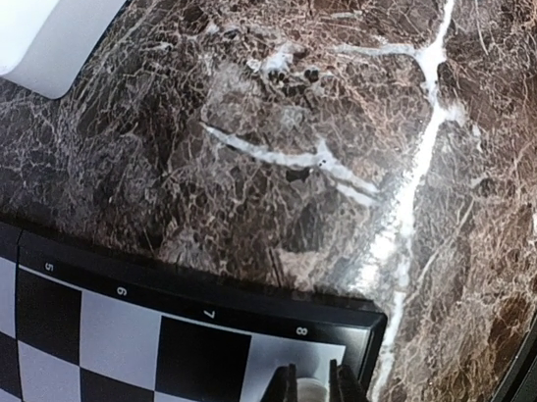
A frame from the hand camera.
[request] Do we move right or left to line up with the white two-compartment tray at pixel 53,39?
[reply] left
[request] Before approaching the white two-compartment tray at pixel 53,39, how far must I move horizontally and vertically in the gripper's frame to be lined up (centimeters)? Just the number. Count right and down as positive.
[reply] -9.3, -10.4
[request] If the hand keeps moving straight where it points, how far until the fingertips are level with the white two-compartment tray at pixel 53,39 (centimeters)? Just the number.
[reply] 4.0
